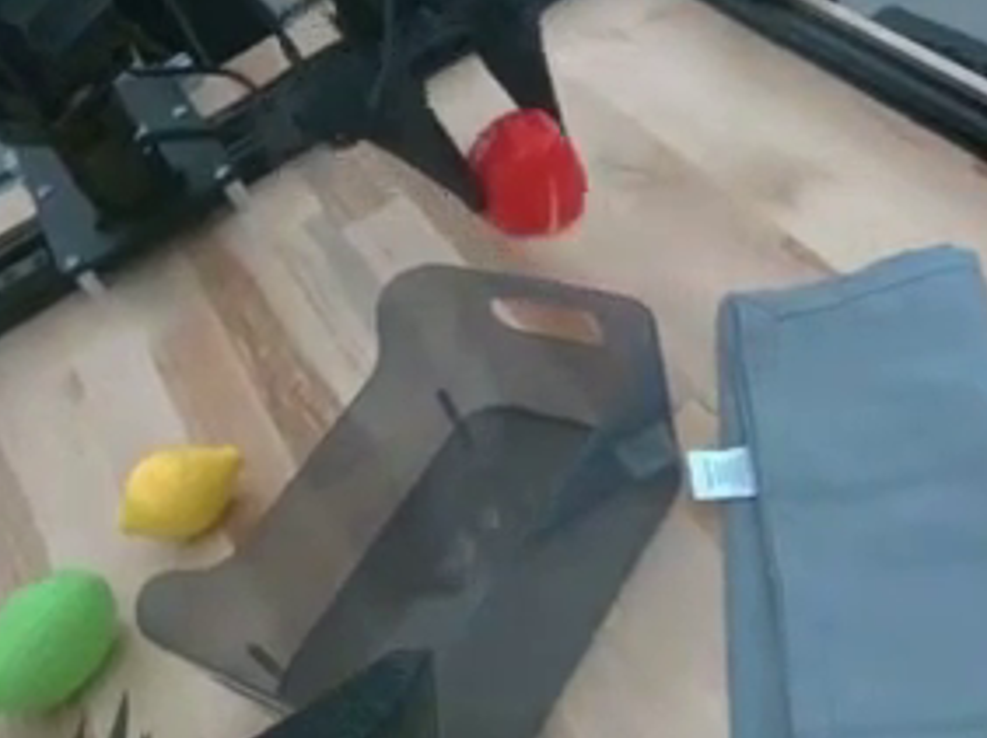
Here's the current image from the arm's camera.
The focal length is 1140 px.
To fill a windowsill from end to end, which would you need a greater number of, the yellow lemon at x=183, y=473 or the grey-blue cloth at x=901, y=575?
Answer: The yellow lemon.
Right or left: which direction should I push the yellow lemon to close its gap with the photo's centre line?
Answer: Right.
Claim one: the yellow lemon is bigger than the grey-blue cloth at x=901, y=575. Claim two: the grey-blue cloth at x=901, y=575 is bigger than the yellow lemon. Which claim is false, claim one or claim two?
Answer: Claim one.
